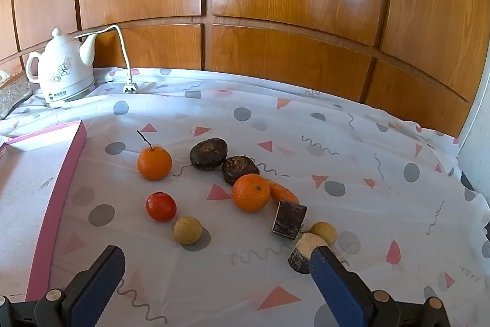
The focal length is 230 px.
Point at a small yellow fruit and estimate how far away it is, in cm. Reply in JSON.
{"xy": [187, 229], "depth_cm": 19.5}
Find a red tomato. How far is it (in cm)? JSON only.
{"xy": [161, 207], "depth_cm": 21.0}
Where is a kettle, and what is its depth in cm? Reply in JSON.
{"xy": [65, 78], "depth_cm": 40.1}
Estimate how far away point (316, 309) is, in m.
0.154
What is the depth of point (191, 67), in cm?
49.0
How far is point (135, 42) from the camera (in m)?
0.466
